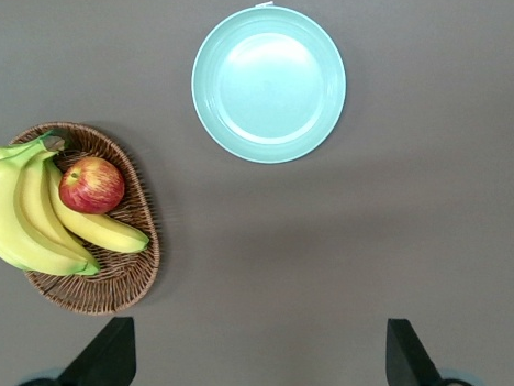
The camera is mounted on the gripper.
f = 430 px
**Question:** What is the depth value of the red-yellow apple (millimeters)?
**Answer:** 534

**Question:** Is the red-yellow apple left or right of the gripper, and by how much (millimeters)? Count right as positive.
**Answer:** -239

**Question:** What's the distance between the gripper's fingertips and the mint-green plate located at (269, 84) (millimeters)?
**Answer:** 435

